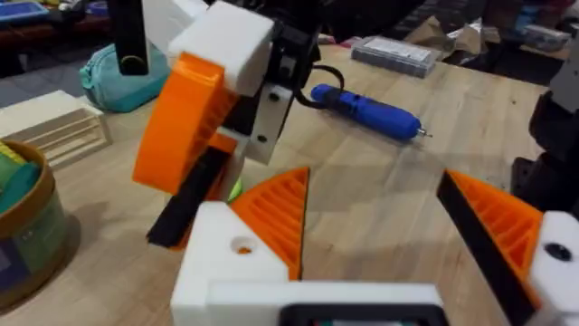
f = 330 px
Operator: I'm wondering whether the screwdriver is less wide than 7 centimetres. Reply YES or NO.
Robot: YES.
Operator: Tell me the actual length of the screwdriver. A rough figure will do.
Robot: 22 centimetres.
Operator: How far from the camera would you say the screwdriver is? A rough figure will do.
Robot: 54 centimetres.
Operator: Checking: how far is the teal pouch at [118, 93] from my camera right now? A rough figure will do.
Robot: 54 centimetres.
